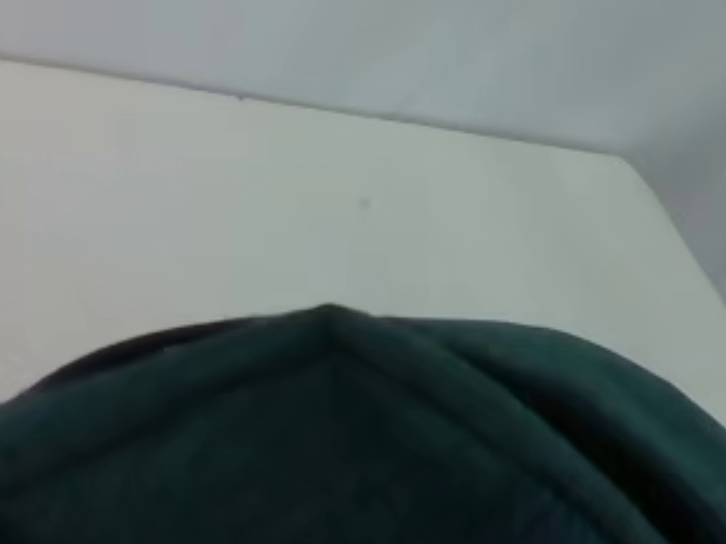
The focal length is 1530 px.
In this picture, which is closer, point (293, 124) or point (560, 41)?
point (293, 124)

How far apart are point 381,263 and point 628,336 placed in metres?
0.194

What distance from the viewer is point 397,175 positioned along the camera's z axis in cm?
65.6

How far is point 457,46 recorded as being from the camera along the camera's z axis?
2.123 ft

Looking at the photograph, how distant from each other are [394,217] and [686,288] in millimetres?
275

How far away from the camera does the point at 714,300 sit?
0.873 metres

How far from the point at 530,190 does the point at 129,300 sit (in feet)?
1.071

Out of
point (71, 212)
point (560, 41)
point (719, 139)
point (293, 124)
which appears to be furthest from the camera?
point (719, 139)

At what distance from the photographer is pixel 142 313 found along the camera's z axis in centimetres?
47.4

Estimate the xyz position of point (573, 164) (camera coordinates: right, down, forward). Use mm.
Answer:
(113, -58, 823)

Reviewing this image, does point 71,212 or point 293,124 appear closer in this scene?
point 71,212

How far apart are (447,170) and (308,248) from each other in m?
0.147

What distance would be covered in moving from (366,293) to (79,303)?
0.152 m

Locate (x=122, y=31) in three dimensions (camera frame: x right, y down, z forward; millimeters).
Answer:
(-78, -79, 511)

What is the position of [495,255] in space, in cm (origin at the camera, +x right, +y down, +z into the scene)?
(5.9, -0.7, 68.5)

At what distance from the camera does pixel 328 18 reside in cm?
57.2

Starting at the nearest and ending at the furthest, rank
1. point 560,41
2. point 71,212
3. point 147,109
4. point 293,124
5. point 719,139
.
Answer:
point 71,212 < point 147,109 < point 293,124 < point 560,41 < point 719,139

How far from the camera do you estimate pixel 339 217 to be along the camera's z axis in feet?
1.959

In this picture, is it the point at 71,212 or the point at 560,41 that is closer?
the point at 71,212

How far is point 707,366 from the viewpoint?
0.803 m

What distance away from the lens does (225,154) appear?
0.560 meters

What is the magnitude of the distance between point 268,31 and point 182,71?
0.111 feet

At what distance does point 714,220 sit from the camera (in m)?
1.159
